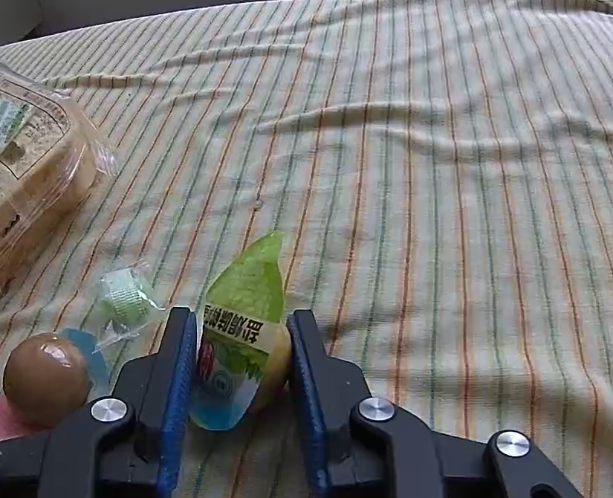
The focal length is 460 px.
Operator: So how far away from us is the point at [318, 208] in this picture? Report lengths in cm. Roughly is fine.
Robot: 16 centimeters.
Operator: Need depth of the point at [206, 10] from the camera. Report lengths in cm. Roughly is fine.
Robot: 27 centimeters.
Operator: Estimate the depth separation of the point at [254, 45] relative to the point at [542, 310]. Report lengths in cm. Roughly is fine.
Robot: 11 centimeters.
